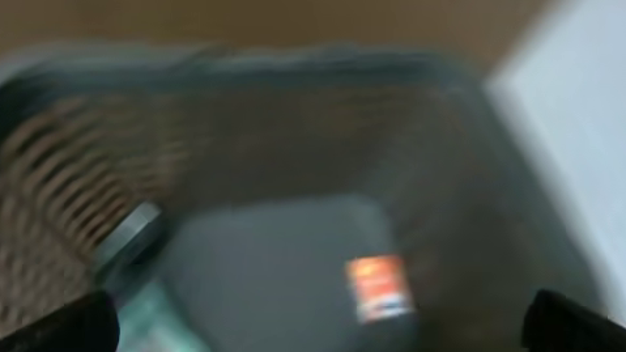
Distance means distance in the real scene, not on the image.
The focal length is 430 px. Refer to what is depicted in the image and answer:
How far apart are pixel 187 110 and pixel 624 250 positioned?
608mm

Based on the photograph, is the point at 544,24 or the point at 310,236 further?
the point at 544,24

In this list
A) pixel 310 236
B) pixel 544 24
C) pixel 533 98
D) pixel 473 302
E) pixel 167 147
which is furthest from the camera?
pixel 533 98

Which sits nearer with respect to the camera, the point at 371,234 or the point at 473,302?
the point at 473,302

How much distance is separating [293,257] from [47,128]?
30.7 cm

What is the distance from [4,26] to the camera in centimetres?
39.9

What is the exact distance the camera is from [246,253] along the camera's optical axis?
52.4 cm

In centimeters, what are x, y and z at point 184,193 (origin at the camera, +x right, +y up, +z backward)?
(-14.3, -1.9, -47.6)

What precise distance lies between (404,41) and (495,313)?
1.147 ft

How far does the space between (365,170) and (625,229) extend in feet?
1.24

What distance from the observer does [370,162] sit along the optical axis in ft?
1.74

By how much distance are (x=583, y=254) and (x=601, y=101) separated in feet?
1.10

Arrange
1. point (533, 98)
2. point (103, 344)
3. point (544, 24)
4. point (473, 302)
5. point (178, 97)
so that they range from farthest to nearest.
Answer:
point (533, 98) → point (544, 24) → point (473, 302) → point (178, 97) → point (103, 344)

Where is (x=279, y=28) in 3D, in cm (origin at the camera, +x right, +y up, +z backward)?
(-3.9, 17.0, -48.4)

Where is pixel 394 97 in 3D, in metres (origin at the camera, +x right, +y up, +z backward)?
(0.084, 0.081, -0.435)

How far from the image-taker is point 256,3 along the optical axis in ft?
1.46

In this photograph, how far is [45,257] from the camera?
357mm

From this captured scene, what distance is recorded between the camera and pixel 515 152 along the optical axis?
15.21 inches

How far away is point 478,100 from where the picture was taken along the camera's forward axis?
0.41 m

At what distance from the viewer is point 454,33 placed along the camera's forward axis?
0.57 m

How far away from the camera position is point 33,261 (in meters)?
0.34

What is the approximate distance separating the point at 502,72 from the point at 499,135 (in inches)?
14.59
